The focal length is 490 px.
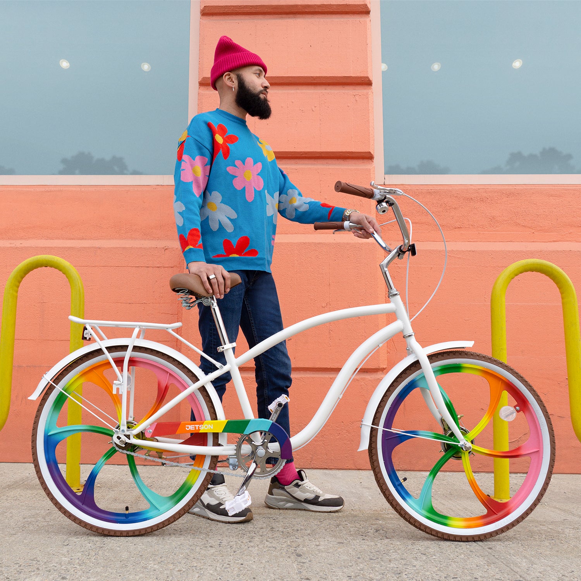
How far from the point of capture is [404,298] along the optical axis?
2891mm

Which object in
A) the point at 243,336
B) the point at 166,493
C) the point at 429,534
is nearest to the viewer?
the point at 429,534

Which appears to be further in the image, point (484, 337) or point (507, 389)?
point (484, 337)

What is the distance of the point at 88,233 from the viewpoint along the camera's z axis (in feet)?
10.0

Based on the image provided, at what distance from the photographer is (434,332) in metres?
2.91

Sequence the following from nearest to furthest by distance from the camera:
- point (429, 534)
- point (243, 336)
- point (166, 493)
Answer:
point (429, 534), point (166, 493), point (243, 336)

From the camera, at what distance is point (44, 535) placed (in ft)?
5.63

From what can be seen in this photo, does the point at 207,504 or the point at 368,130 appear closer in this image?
the point at 207,504

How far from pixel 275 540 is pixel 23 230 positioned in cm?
247

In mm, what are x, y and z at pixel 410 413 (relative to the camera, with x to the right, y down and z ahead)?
(674, 694, 2738)

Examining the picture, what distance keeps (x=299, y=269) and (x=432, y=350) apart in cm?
123

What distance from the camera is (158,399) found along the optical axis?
1839 millimetres

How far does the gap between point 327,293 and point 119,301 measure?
1.25m

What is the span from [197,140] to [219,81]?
380 mm

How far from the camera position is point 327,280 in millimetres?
2879

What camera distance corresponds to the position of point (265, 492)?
232cm

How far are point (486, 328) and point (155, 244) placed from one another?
2063 millimetres

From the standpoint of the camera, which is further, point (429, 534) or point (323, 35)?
point (323, 35)

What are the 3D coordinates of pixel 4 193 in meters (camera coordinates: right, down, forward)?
(-1.82, -0.61, 3.09)

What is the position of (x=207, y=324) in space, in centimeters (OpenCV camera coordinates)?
(-33, 13, 193)

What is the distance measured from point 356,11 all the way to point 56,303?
262cm

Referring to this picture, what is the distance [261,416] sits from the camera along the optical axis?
208cm

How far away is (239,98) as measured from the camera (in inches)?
82.4
